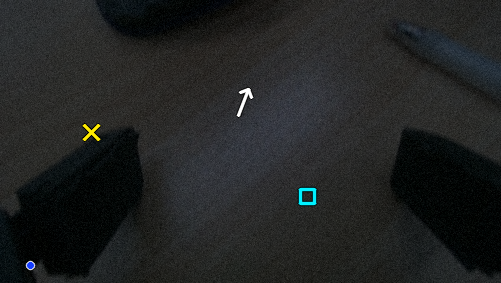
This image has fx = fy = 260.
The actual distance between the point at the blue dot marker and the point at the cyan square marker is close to 0.079 m.
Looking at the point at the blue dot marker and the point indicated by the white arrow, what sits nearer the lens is the point at the blue dot marker.
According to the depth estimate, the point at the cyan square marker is 0.095 m from the camera.
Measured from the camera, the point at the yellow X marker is 0.104 m away.
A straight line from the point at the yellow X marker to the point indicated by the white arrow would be 0.067 m long.
